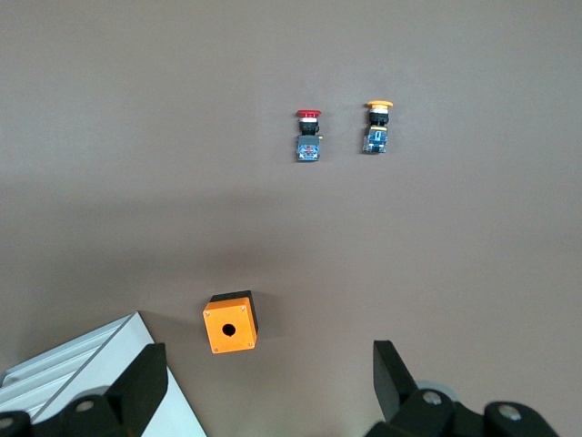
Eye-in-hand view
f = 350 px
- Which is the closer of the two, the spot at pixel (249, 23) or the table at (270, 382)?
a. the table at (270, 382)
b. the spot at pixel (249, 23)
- b.
